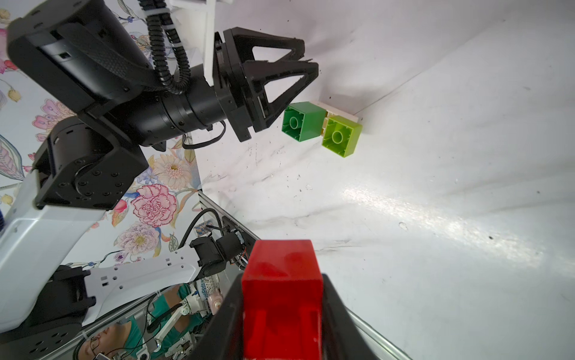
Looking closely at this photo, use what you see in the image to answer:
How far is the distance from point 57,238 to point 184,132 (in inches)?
6.04

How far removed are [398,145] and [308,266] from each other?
179 millimetres

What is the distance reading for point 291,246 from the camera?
0.337 feet

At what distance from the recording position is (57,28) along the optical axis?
123 millimetres

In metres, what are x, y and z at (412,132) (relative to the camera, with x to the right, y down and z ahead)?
(0.130, -0.037, 0.199)

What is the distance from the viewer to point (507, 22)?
139 millimetres

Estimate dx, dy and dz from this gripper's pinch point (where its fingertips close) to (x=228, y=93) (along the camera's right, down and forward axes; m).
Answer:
(-0.046, -0.115, 0.080)

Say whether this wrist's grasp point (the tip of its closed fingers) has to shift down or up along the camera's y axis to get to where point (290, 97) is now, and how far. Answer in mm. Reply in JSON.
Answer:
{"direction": "up", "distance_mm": 125}

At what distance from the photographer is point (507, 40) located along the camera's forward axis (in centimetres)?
14.1

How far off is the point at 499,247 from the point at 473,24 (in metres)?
0.171

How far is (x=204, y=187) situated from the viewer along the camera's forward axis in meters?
0.710

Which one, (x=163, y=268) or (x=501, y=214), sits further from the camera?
(x=163, y=268)

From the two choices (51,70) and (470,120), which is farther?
(470,120)

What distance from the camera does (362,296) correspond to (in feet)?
0.990

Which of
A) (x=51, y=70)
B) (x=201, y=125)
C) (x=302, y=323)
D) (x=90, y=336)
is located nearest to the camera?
(x=302, y=323)

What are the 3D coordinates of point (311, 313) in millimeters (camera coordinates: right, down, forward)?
(12, 50, 76)

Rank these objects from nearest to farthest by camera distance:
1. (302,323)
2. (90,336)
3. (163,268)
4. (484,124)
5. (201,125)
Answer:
(302,323) < (484,124) < (201,125) < (163,268) < (90,336)

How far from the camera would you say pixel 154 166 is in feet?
2.157

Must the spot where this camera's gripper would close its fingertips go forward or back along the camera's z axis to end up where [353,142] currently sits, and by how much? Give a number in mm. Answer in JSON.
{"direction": "forward", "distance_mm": 120}

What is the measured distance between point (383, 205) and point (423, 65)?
0.456 ft

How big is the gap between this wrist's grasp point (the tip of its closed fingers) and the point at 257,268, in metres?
0.019

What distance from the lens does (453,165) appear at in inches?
7.13

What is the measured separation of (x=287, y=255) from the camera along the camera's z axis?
0.095 m

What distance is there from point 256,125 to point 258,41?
0.081 m

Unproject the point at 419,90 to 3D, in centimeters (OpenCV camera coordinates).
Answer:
(12.8, -7.1, 18.5)

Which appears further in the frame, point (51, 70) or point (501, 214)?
point (501, 214)

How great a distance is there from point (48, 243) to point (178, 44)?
0.710ft
